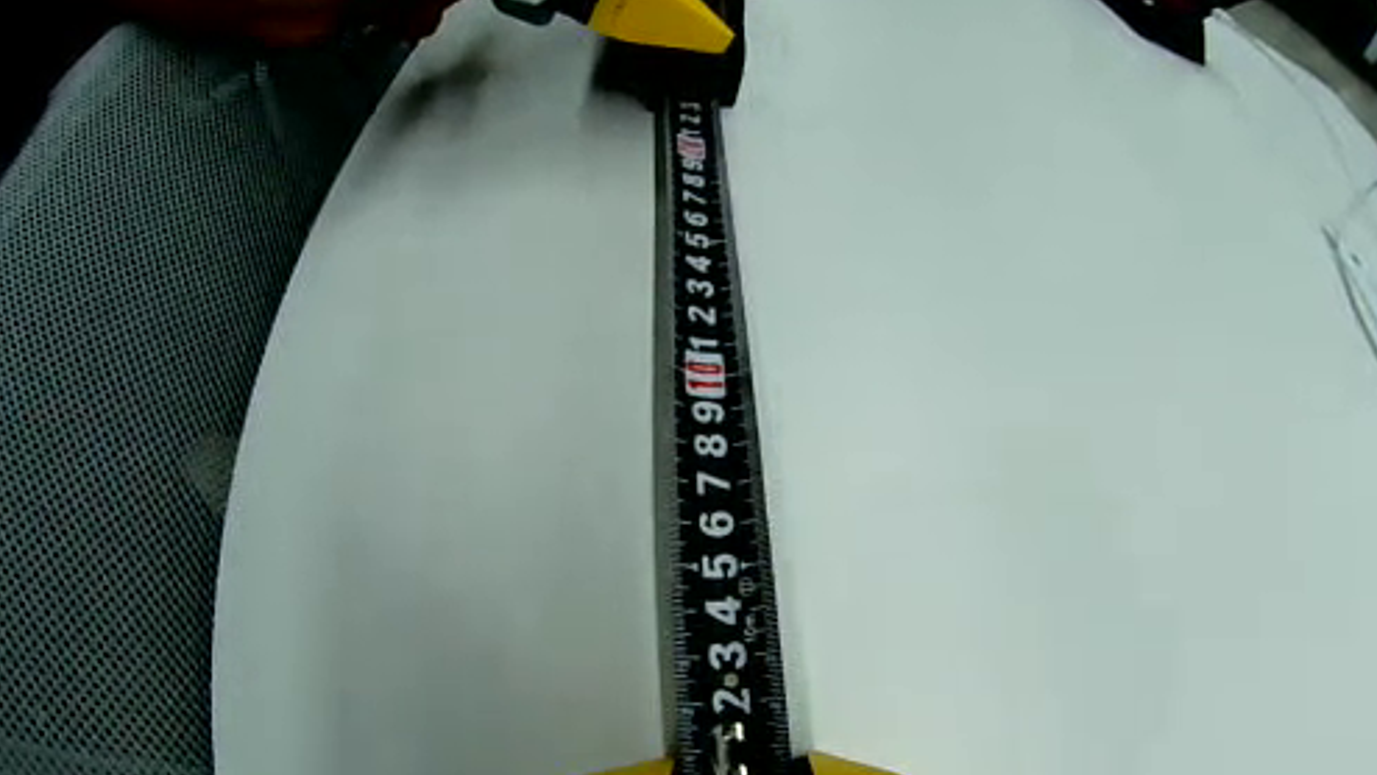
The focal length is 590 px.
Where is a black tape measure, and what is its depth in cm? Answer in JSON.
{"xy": [728, 706], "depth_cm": 11.0}
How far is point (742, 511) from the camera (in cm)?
13.1
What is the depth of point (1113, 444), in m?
0.152
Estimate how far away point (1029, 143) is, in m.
0.197
